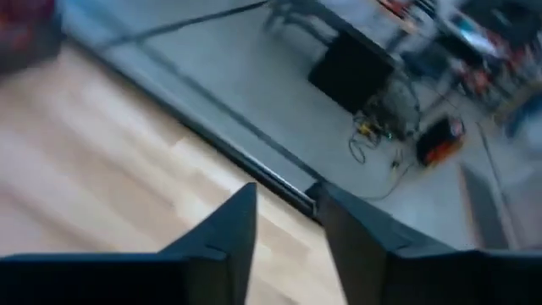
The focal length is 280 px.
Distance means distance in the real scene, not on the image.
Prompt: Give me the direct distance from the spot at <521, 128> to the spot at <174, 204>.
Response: 5.62 meters

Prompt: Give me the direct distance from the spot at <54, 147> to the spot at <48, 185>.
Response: 0.06 meters

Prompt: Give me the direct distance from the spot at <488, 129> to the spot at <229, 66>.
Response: 4.33 meters

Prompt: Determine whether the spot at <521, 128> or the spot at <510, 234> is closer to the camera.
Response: the spot at <510, 234>

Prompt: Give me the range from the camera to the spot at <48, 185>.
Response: 0.34 meters

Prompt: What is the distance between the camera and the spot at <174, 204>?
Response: 0.40 meters

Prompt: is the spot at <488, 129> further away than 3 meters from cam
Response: yep

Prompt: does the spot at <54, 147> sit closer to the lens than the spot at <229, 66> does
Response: yep

